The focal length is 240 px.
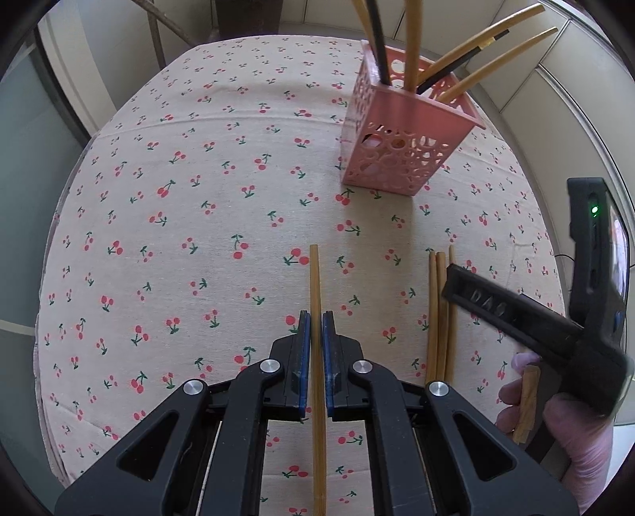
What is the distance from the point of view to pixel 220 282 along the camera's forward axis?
6.21 inches

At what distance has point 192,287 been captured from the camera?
0.15 meters

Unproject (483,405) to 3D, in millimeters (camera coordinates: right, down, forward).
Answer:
(148, 130, 151)

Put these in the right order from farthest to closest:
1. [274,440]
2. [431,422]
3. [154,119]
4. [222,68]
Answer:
[222,68], [154,119], [274,440], [431,422]

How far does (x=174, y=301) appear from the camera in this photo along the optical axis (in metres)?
0.15

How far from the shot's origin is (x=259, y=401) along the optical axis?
5.9 cm

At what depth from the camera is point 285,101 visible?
22.3cm

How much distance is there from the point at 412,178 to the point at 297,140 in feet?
0.35

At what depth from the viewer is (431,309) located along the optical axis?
171 mm

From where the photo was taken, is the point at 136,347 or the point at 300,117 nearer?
the point at 136,347

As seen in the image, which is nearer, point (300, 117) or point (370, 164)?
point (370, 164)

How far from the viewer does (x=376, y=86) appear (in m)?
0.10

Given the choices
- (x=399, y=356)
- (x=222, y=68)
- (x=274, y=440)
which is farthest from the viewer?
(x=222, y=68)

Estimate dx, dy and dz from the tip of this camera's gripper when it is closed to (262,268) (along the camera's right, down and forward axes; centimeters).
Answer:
(-3.7, -2.8, 3.5)

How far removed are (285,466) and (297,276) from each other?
0.14 m

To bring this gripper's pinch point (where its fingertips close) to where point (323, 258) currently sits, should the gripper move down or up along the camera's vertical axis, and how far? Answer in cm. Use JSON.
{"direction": "up", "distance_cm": 3.5}

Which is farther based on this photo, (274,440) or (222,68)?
(222,68)

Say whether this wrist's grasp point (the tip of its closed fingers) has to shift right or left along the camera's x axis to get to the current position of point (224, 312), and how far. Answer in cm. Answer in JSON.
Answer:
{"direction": "left", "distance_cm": 6.1}

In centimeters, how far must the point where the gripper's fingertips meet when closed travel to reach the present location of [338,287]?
4.4

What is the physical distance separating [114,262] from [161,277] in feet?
0.17

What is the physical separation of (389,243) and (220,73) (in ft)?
0.96

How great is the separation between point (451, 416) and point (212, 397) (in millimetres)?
72

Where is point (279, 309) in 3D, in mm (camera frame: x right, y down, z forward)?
(-25, 33, 158)

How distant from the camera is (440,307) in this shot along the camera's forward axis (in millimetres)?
172

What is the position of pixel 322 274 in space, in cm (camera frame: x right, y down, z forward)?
(0.3, 1.0, 17.0)

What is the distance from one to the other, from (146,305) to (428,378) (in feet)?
0.70

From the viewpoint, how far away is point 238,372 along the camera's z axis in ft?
0.46
